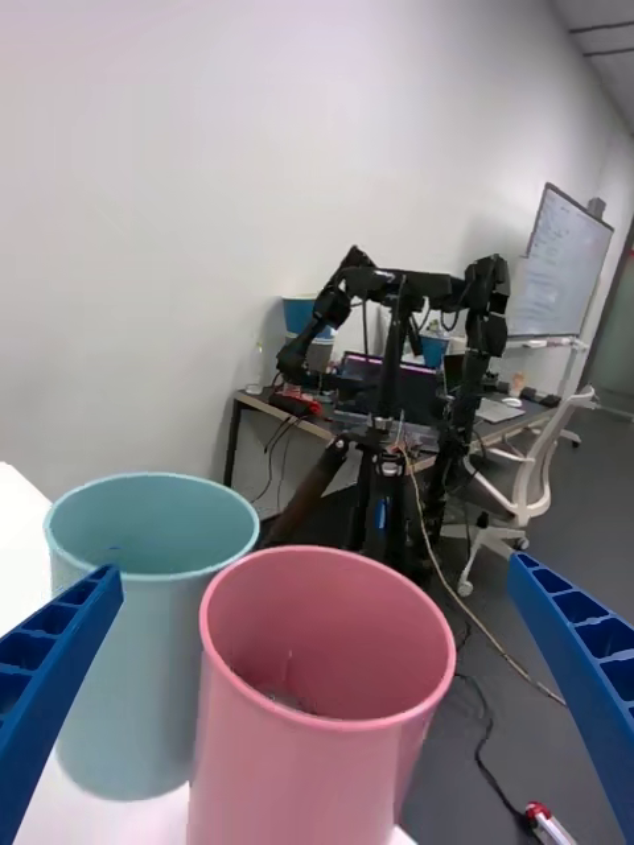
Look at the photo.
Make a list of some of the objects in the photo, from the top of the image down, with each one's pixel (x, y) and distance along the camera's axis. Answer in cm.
1. whiteboard: [554, 287]; 348.4 cm
2. blue bucket: [297, 310]; 195.8 cm
3. blue bucket: [433, 349]; 260.1 cm
4. computer monitor: [418, 384]; 187.2 cm
5. clear plastic bottle: [254, 386]; 208.8 cm
6. laptop: [493, 411]; 234.6 cm
7. desk: [536, 415]; 247.0 cm
8. white office chair: [509, 491]; 223.1 cm
9. pink cup: [326, 672]; 43.5 cm
10. light blue cup: [128, 733]; 39.2 cm

